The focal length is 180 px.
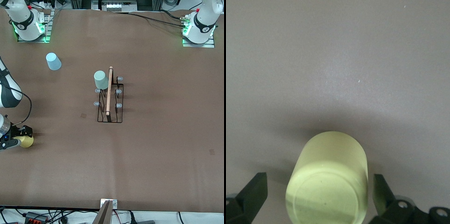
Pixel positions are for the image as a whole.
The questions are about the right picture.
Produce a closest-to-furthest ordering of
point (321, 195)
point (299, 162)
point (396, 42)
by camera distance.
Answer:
1. point (321, 195)
2. point (299, 162)
3. point (396, 42)

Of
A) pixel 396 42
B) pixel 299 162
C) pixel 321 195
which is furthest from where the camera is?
pixel 396 42

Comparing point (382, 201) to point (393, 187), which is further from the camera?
point (393, 187)

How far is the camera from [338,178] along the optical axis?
115 mm

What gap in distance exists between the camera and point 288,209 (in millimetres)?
120

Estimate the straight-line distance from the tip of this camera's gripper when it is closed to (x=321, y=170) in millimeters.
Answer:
53

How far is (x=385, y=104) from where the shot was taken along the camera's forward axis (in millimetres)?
196

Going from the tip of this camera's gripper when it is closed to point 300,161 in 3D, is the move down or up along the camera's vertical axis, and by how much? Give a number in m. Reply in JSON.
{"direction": "up", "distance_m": 0.023}

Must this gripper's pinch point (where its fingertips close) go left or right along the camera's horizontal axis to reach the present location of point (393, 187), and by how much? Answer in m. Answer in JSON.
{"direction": "right", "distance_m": 0.076}

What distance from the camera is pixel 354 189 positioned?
0.115 meters

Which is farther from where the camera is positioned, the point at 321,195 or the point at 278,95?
the point at 278,95

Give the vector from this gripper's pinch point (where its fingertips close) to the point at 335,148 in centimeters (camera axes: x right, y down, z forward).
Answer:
(1.3, -3.2, -2.0)

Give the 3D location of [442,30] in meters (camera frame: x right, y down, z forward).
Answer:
(0.111, -0.087, 0.193)

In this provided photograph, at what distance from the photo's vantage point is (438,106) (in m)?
0.194

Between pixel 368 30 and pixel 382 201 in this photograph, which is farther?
pixel 368 30

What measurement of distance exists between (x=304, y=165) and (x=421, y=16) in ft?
0.631

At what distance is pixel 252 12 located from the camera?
201 mm

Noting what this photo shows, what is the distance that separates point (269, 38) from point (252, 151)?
129mm

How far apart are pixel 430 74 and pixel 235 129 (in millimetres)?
225

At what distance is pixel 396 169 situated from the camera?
7.73 inches

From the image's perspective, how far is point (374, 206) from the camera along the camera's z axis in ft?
0.648

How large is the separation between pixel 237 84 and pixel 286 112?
0.066 m

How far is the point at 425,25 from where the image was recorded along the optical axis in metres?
0.193

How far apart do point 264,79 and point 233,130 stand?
0.229 feet

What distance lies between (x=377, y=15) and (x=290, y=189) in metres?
0.189

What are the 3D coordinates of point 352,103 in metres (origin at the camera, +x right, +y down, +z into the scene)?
(0.016, -0.009, 0.197)

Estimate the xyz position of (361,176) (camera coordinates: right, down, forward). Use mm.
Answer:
(16, 44, 123)
